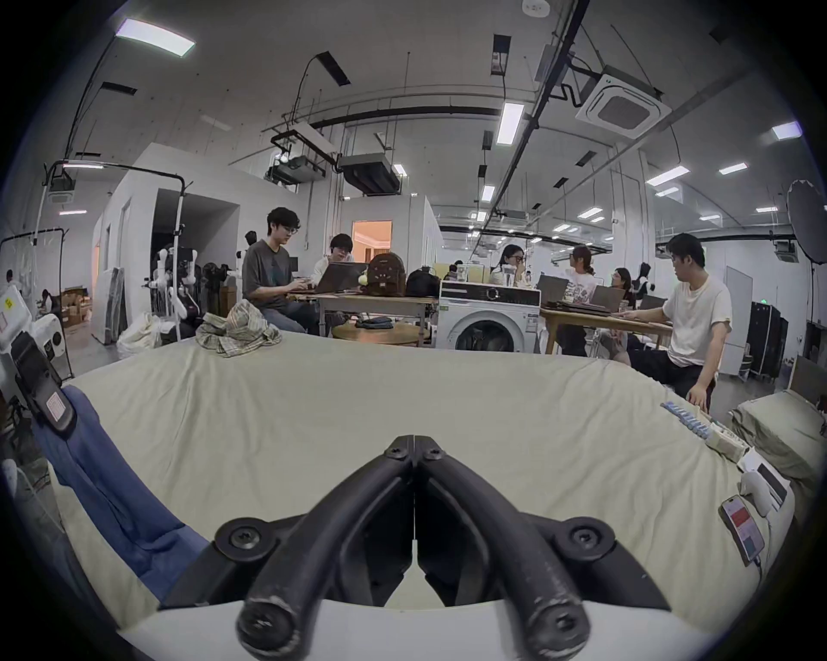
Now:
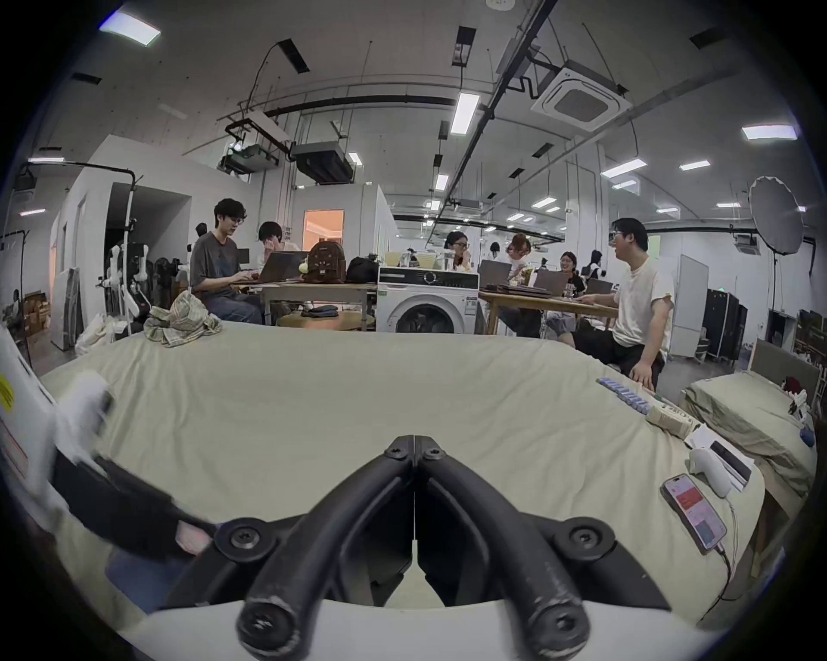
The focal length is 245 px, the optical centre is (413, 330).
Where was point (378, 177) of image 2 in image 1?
[424, 189]
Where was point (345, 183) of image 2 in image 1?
[392, 194]
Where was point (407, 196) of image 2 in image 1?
[453, 207]
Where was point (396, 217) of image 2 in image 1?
[442, 228]
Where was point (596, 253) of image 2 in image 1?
[645, 266]
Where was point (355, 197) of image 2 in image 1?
[403, 208]
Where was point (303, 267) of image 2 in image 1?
[362, 279]
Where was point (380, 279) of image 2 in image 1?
[442, 294]
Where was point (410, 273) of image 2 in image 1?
[473, 288]
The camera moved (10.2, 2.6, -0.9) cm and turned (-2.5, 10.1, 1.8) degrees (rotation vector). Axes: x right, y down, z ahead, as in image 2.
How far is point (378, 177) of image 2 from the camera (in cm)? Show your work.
Match in image 1: (424, 189)
Lens distortion: too large to triangulate
Depth ≈ 635.9 cm
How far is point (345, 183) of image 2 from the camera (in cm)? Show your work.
Match in image 1: (392, 194)
Lens distortion: too large to triangulate
Depth ≈ 539.9 cm
